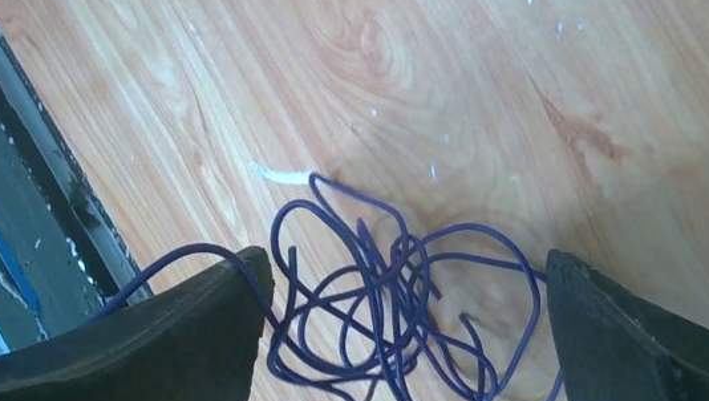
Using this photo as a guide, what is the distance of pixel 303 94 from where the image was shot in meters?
0.183

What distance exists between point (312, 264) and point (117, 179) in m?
0.108

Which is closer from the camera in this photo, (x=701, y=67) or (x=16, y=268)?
(x=701, y=67)

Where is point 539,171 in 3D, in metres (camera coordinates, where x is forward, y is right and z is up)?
(0.142, 0.048, 0.007)

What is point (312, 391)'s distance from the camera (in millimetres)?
223

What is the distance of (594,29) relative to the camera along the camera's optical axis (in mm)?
124

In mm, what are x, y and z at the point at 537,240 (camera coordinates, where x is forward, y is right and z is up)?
(148, 49, -11)

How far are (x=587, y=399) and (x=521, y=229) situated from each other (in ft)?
0.171

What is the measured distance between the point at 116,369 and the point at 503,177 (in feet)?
0.335

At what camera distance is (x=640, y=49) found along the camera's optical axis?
11.9cm

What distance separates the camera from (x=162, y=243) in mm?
254

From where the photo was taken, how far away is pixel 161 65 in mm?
220

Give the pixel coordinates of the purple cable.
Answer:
(393, 324)

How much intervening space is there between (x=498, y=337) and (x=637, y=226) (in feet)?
0.179

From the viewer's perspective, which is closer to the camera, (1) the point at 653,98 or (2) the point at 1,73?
(1) the point at 653,98

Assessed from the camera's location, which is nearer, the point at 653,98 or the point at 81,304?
the point at 653,98

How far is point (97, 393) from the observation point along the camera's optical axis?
7.9cm

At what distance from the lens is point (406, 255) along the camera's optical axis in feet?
0.573
